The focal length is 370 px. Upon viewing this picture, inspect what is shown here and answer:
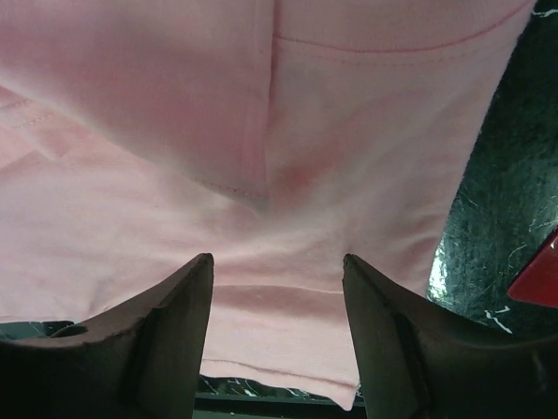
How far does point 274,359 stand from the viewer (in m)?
0.24

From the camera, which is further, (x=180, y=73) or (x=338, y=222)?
(x=338, y=222)

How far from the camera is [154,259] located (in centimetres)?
19.0

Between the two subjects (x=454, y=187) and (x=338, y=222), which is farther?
(x=338, y=222)

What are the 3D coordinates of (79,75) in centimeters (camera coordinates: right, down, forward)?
(-6.3, -4.2, 11.5)

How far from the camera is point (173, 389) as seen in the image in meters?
0.10

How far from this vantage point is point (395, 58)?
0.10m

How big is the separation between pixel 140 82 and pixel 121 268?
0.399 feet

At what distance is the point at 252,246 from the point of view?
0.546 feet

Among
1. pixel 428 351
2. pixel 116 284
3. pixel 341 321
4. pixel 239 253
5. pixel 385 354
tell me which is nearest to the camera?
pixel 428 351

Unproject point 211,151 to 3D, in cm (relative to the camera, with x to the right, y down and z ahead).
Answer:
(-2.3, -2.0, 12.7)

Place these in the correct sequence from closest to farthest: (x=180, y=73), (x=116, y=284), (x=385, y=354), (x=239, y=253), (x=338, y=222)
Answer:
1. (x=385, y=354)
2. (x=180, y=73)
3. (x=338, y=222)
4. (x=239, y=253)
5. (x=116, y=284)

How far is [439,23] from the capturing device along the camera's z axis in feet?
0.30

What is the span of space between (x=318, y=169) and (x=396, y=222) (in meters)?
0.04

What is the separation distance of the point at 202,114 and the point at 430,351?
0.313ft

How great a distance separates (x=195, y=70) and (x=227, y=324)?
0.16 m

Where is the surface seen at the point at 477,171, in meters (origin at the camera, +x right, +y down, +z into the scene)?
(0.066, -0.013, 0.121)

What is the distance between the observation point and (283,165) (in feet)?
0.43

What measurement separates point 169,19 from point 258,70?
0.03m

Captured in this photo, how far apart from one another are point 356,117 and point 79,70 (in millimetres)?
88

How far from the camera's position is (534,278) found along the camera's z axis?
0.490ft

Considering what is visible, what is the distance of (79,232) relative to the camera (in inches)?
7.36

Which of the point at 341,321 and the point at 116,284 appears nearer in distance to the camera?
the point at 341,321
